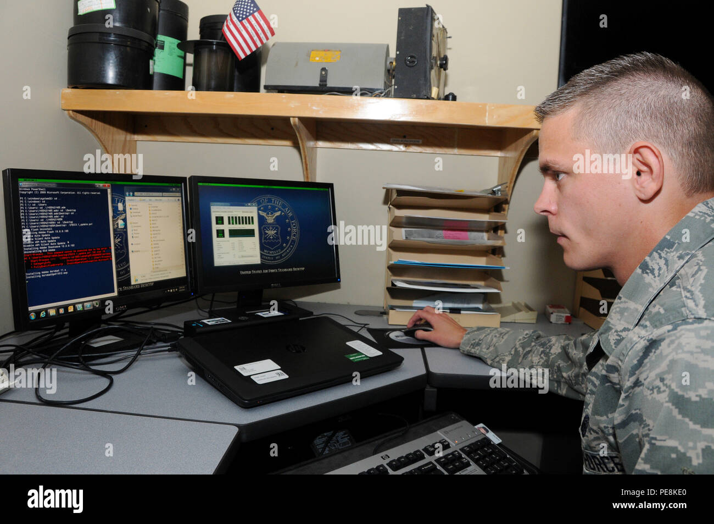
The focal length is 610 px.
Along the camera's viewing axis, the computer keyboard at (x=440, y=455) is 1007 mm out.
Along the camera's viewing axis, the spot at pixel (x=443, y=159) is 1680 mm out.
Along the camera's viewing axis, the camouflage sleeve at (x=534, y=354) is 1231 mm out.
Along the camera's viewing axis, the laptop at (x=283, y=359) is 1137 mm out.
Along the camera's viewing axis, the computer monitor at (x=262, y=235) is 1477 mm out.
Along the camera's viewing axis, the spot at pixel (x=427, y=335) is 1350 mm out.
